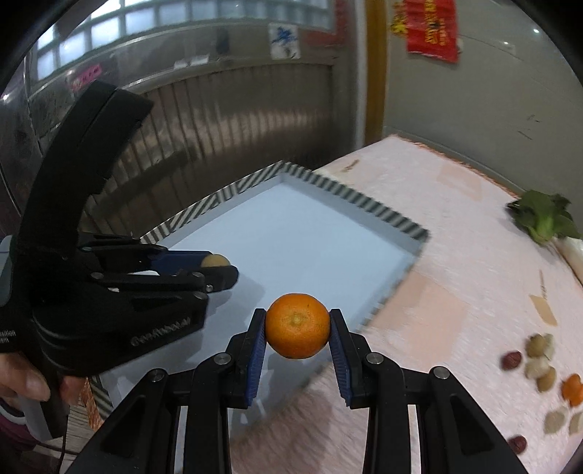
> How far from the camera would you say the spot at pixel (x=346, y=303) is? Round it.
about 7 in
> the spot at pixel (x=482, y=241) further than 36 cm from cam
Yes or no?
no
